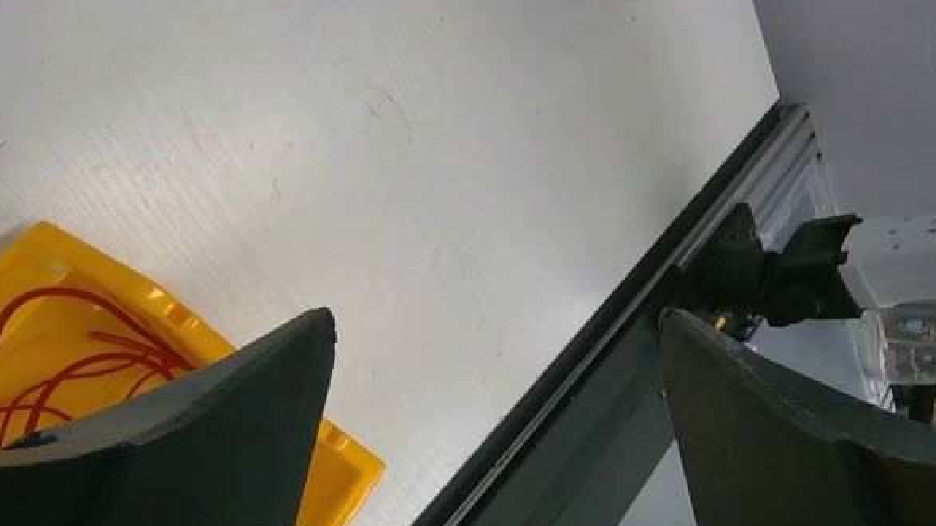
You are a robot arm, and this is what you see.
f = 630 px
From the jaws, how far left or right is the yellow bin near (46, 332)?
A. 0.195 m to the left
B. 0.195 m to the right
A.

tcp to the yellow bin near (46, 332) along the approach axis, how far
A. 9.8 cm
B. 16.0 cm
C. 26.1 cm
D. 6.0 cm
D.

